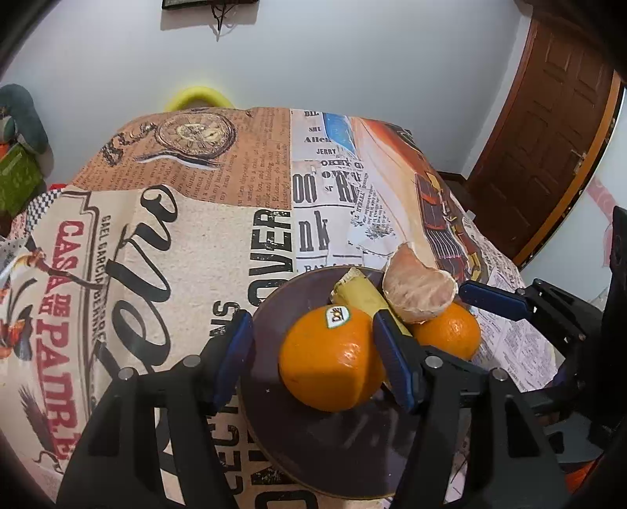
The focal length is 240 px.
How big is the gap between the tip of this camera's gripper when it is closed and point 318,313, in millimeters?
8

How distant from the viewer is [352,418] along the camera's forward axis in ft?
0.456

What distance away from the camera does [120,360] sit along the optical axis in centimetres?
12.2

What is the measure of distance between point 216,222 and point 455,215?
0.362 m

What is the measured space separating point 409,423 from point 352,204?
24.5 centimetres

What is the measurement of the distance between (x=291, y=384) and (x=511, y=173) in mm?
2126

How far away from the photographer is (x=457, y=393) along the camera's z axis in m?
0.056

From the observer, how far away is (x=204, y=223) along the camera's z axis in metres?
0.232

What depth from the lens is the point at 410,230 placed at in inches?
10.97

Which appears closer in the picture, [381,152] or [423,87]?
[381,152]

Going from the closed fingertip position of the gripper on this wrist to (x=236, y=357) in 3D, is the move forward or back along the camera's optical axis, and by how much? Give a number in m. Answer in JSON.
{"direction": "back", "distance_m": 0.046}

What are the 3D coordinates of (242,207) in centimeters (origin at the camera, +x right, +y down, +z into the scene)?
(-8.1, -5.0, 26.0)

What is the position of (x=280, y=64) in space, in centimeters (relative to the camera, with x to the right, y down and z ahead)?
(-15.3, -84.7, 83.7)

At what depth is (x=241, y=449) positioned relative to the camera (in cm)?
11.1

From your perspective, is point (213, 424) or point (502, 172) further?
point (502, 172)

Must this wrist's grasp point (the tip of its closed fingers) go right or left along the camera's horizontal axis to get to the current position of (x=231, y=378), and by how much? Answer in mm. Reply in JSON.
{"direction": "left", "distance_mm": 30}

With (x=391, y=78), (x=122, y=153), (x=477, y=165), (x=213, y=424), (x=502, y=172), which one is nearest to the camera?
(x=213, y=424)

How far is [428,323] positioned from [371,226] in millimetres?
147

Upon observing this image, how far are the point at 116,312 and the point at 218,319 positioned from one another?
0.287ft

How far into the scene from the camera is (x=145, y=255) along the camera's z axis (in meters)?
0.179

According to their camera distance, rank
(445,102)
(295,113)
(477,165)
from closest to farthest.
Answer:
(295,113) < (445,102) < (477,165)

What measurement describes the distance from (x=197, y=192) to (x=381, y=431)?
0.295 meters

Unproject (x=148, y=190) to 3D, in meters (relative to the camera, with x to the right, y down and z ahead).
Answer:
(-0.186, -0.069, 0.217)

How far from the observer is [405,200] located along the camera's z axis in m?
0.311

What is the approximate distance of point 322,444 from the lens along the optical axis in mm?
120

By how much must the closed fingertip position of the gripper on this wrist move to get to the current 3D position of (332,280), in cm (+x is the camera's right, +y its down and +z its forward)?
(1.6, -1.1, 7.2)

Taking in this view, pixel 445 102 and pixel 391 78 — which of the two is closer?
pixel 391 78
